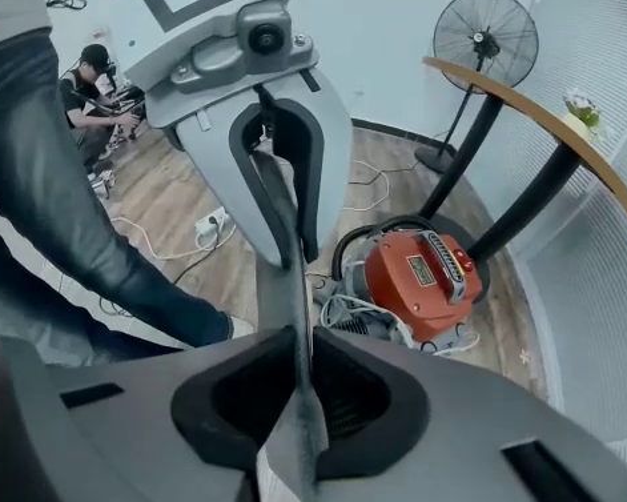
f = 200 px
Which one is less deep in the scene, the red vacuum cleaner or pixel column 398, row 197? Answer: the red vacuum cleaner
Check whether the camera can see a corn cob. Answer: no
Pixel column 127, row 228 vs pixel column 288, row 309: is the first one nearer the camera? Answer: no
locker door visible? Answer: no
